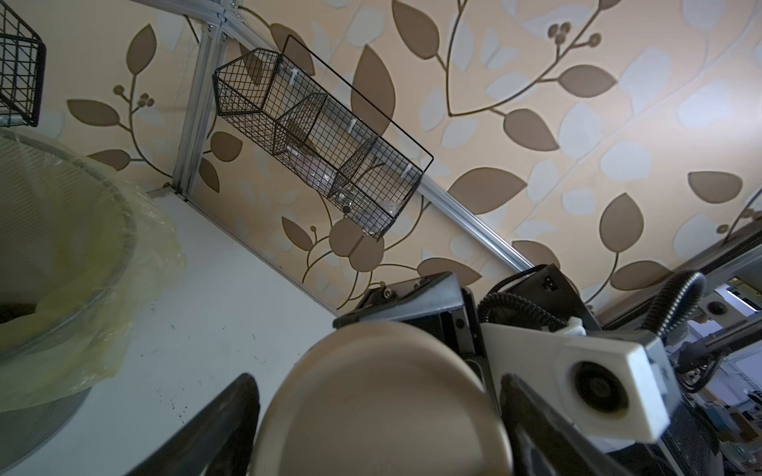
Checking alignment with the yellow plastic bag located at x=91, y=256: does the arm go left or right?
Answer:
Going by the photo, left.
Along the gripper's pointing direction, how far is the fingertip plane from the yellow plastic bag? Roughly is fine.
Answer:
Roughly 21 centimetres ahead of the tips.
